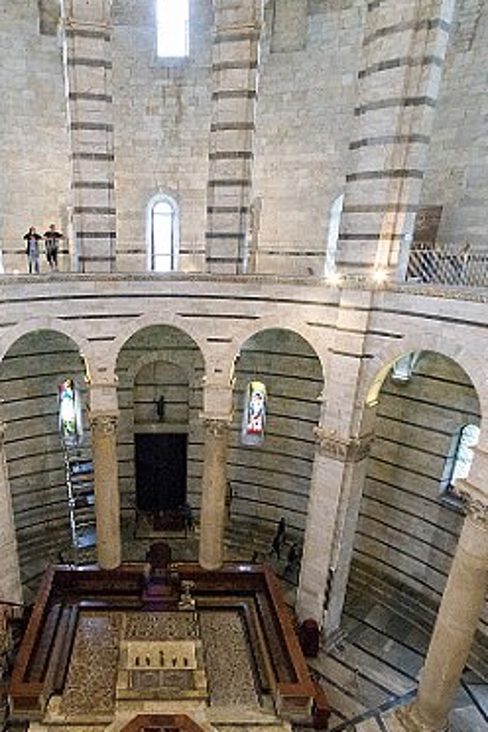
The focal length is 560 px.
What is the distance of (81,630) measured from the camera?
487 inches

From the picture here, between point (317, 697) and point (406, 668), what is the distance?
9.69 feet

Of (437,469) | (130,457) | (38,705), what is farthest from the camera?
(130,457)

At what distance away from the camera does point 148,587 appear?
1341 cm

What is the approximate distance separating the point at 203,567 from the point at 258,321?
6553 millimetres

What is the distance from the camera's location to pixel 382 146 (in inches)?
455

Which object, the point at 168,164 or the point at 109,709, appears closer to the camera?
the point at 109,709

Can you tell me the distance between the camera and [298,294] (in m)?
12.7

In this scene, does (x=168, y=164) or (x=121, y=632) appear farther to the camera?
(x=168, y=164)

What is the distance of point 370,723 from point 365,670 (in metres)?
1.48

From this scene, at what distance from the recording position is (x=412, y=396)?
1516cm

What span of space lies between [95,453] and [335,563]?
6313mm

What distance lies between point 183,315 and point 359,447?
16.1ft

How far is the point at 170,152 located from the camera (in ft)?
55.7

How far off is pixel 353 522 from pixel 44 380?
31.3 feet

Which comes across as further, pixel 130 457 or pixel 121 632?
pixel 130 457

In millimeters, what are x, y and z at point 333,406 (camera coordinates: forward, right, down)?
(12492, 1853, 944)

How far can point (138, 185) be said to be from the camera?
16937mm

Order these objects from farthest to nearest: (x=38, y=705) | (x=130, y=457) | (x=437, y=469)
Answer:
(x=130, y=457)
(x=437, y=469)
(x=38, y=705)

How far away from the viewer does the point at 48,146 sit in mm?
16156

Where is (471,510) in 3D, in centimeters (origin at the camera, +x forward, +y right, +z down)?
(1018, 386, 258)

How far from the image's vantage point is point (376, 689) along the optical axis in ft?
39.6

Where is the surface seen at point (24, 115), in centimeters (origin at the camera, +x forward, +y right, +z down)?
(1568, -633, -709)
